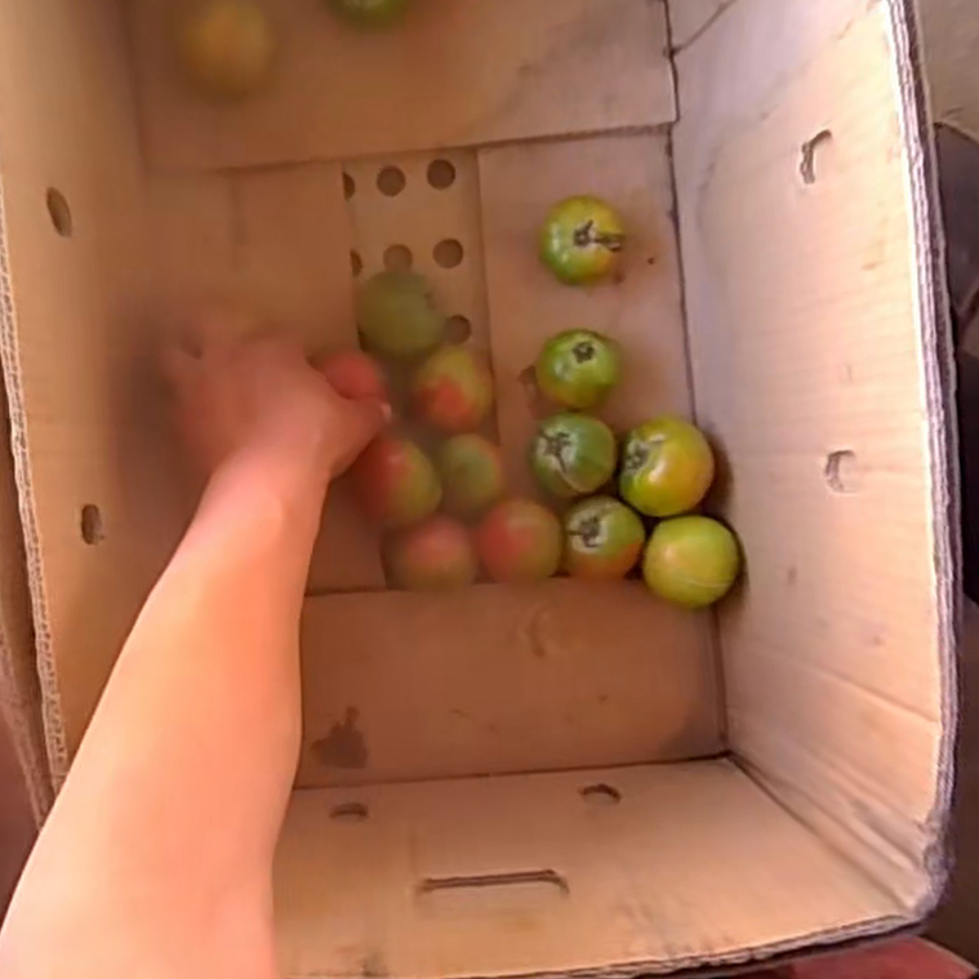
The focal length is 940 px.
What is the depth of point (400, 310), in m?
0.54
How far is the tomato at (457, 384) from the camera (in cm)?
56.7
